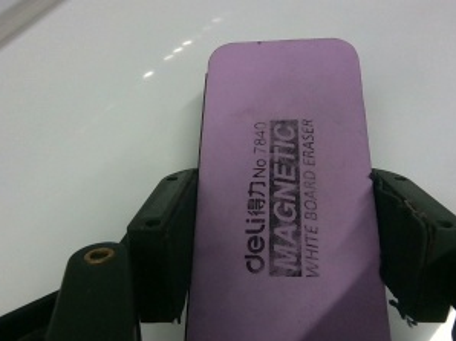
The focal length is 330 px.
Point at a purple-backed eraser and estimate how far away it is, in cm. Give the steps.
Location: (288, 303)
Opposite edges: (198, 203), (372, 203)
Apparent size = 372 - 198 = 174 px
Actual size ≈ 4.4 cm
Distance from the camera = focal length · actual size / apparent size = 330 · 4.4 / 174 = 8.3 cm
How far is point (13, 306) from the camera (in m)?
0.118
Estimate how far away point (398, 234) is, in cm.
7.3
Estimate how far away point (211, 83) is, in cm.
10.0
